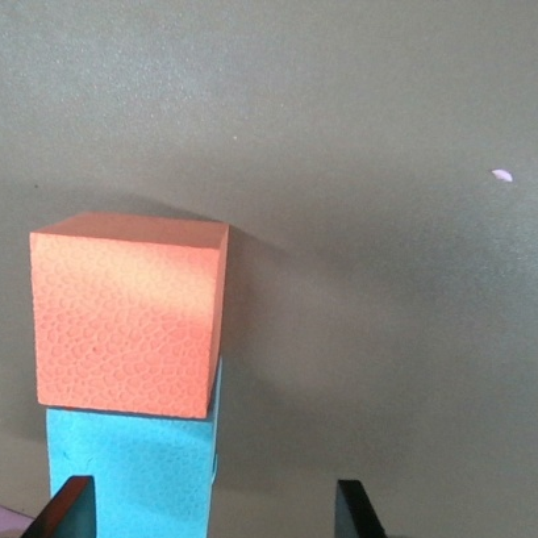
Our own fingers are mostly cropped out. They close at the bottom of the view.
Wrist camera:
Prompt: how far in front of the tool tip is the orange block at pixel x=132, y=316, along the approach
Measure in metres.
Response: 0.006 m

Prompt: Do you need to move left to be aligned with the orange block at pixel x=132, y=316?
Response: yes

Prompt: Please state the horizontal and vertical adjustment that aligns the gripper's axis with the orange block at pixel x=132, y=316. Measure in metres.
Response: 0.027 m left; 0.064 m up

